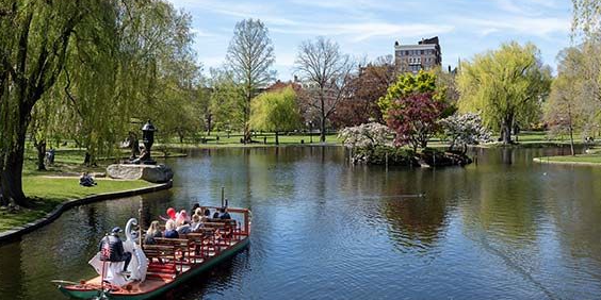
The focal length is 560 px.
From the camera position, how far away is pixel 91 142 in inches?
959

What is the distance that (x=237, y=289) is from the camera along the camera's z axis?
1578 cm

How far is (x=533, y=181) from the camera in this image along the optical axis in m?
38.3

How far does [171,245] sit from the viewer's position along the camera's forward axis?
16802 mm

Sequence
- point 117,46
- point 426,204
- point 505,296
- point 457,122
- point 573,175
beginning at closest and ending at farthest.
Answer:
point 505,296
point 117,46
point 426,204
point 573,175
point 457,122

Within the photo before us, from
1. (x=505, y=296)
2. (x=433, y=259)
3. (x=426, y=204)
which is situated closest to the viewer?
(x=505, y=296)

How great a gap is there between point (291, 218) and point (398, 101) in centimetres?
3226

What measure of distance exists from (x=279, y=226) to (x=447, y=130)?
37955 millimetres

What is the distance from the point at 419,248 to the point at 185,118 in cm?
3884

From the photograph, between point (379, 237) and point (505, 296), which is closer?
point (505, 296)

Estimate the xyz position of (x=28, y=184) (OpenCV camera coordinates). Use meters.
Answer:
(-14.94, 1.89, 31.44)

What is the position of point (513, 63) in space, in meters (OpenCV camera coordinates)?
(29.76, -12.14, 76.38)

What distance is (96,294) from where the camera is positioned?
14.5 metres

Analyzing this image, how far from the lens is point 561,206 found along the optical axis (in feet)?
91.7

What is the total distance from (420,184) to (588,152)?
31.6 metres

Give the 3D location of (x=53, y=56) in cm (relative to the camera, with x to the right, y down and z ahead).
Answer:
(-996, -378, 2292)

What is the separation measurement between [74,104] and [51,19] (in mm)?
3939

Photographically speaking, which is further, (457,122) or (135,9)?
(457,122)

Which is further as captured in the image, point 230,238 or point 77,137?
point 77,137

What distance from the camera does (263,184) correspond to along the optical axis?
37.6 meters

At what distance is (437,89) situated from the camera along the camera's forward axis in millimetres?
72659

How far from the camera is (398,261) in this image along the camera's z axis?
18.4 metres

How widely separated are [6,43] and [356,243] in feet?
50.0
